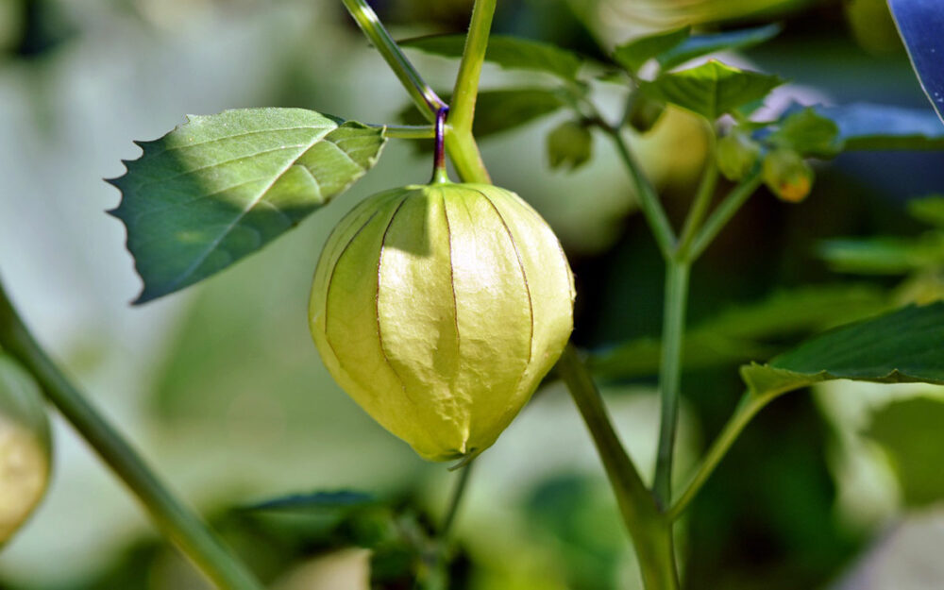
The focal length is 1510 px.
Query: Estimate depth: the green stem at <671, 376>. (Unit: m) Leave out the unit.
Result: 0.241
Query: Judging by depth only, is the sunlit leaf at <233, 188> nearer to the viewer than pixel <818, 132>? (Y/N)
Result: Y
Query: So is the pale yellow husk at <443, 311> further from the camera than 0.1 meters, would you say? (Y/N)
Result: Y
Query: Along the viewing direction, how far away is the fruit stem at <440, 148>, in m? Leave out the unit.
Result: 0.199
